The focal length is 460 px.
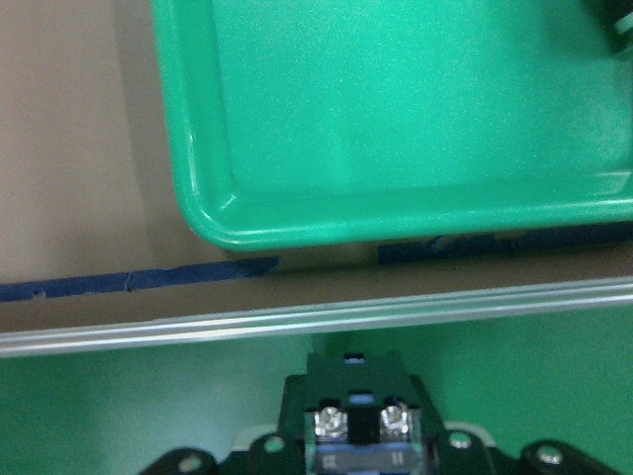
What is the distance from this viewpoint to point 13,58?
226mm

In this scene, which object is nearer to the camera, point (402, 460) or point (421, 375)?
point (402, 460)

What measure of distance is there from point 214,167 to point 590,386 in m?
0.191

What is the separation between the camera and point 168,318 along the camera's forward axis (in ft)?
0.638

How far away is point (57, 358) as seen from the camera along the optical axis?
18.2cm

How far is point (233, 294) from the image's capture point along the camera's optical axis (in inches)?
8.56

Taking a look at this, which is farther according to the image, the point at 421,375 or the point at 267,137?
the point at 267,137

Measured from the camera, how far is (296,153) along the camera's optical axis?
0.741ft

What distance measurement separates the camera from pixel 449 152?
0.224 metres

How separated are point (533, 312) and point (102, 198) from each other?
0.208m

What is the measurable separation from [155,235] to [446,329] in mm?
152

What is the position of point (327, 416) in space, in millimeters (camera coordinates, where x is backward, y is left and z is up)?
(-117, -1, -47)

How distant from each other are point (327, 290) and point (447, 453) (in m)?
0.108

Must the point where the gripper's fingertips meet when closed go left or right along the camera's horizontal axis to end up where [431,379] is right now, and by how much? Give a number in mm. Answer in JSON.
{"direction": "right", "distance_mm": 34}

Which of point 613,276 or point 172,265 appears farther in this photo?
point 172,265

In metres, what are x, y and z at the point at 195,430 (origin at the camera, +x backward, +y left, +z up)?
(-0.189, 0.052, -0.081)

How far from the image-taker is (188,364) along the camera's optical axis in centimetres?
18.3

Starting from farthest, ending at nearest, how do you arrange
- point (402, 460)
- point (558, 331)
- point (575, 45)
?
point (575, 45) → point (558, 331) → point (402, 460)

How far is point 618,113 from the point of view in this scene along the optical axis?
21.8cm

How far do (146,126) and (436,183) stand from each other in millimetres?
147

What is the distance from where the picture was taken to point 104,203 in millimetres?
236

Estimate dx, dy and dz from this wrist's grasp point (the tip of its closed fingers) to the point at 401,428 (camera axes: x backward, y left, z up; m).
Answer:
(0.040, -0.010, 0.009)

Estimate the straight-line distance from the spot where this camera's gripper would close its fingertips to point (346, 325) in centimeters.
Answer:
2.8

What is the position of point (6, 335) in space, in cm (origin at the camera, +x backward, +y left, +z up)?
(-18.9, 13.1, -4.2)

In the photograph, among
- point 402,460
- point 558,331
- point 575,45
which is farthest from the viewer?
point 575,45

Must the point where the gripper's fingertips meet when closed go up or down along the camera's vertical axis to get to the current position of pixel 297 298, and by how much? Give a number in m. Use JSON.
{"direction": "up", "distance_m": 0.032}

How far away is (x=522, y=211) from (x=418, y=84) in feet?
0.251
